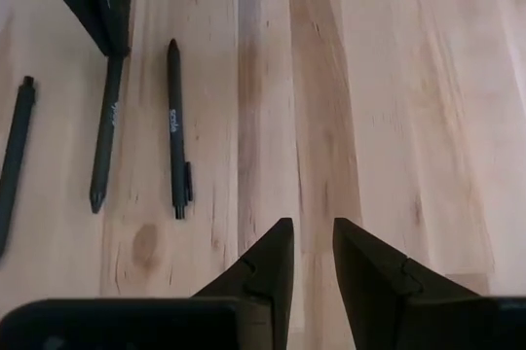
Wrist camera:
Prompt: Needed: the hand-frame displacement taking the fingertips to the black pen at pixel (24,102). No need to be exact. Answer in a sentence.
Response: My fingers reach the black pen at pixel (24,102) once I move 22 cm left, 2 cm up and 16 cm forward.

